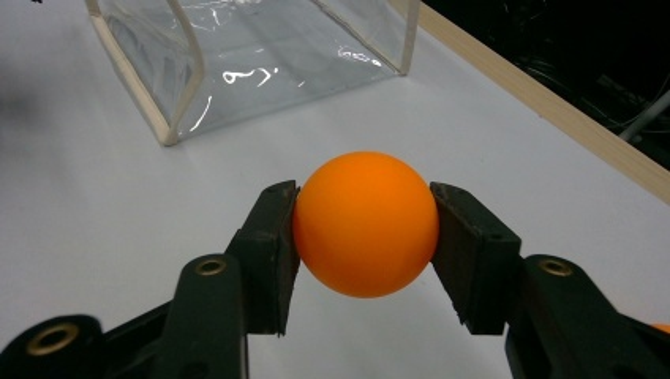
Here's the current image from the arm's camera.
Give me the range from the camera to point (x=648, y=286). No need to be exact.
about 24 cm
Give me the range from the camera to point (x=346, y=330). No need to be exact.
about 19 cm
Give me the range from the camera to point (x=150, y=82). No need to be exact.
about 30 cm
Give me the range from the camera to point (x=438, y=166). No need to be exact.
about 29 cm
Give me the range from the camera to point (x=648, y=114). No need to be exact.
about 125 cm
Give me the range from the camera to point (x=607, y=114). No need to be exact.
about 148 cm
